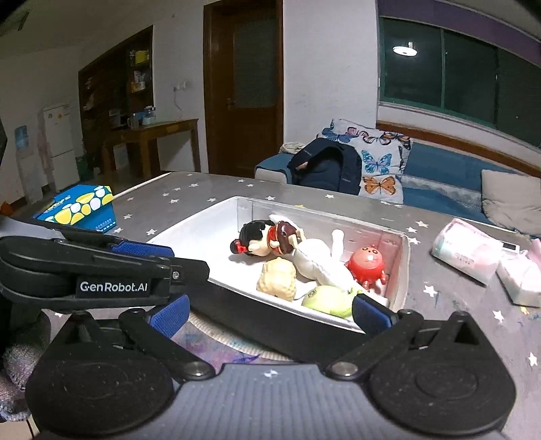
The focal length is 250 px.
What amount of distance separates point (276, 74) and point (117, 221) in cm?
193.6

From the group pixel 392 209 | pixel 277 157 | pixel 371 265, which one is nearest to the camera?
pixel 371 265

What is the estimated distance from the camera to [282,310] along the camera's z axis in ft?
0.644

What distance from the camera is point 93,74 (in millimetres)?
2725

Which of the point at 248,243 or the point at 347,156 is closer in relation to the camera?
the point at 248,243

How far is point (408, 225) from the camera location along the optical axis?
47.3cm

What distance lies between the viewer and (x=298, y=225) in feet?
1.243

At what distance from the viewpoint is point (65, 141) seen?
2836 mm

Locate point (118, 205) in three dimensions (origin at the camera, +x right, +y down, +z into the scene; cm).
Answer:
(-40.4, -7.5, 57.9)

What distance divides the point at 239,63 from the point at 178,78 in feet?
2.240

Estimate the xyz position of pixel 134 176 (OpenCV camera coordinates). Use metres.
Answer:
(-2.020, -0.856, 3.264)

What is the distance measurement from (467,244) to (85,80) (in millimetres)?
5094

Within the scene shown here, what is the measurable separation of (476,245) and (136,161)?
398.4 centimetres

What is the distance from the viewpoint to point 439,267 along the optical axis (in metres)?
0.346

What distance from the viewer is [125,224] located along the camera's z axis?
0.485m

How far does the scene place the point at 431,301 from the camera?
284 mm

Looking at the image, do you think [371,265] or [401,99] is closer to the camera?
[371,265]

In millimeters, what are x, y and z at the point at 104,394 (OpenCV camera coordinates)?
(-37, 35, 37)

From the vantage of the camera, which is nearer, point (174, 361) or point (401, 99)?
point (174, 361)

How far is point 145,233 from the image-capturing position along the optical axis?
45.2 centimetres

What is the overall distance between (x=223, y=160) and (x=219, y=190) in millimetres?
2090

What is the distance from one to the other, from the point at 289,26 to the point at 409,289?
2.202m

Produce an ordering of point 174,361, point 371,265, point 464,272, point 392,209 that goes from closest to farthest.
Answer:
1. point 174,361
2. point 371,265
3. point 464,272
4. point 392,209
